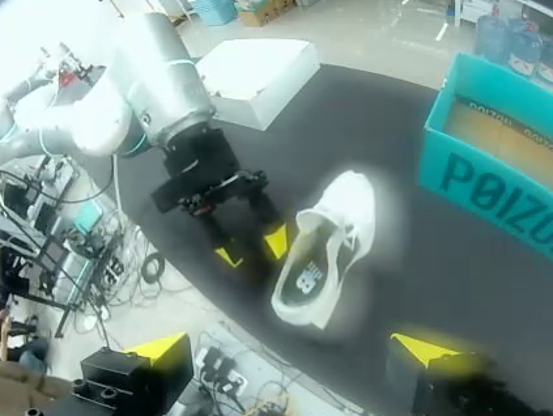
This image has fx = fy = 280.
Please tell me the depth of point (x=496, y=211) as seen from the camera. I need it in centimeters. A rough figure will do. 37 cm
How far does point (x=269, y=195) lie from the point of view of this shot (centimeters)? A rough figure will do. 59 cm
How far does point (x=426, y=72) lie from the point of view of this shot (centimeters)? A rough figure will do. 167 cm
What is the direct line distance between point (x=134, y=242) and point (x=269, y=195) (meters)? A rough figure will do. 1.54 m
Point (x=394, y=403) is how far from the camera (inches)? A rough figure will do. 13 in
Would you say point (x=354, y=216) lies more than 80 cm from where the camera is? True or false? false
